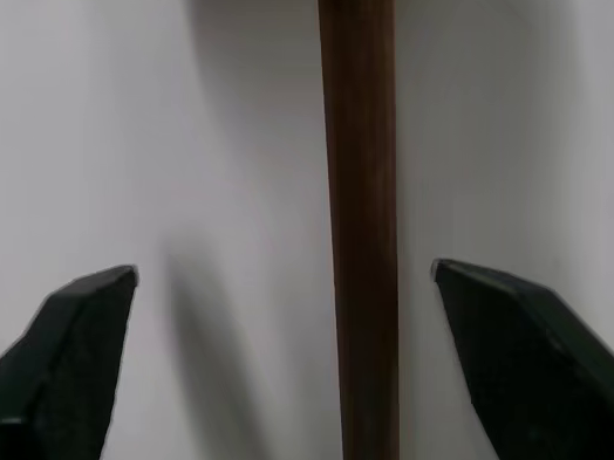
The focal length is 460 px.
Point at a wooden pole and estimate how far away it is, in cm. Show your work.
Position in the image: (357, 237)
Edge pixels: (332, 236), (397, 233)
Apparent size = √((397 − 332)² + (236 − 233)²) = 65 px
Real size ≈ 1.2 cm
Depth = focal length × real size ÷ apparent size = 460 × 1.2 ÷ 65 = 8.5 cm
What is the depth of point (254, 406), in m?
0.12
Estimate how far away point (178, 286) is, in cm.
12.1
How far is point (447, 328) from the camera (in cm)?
10.8
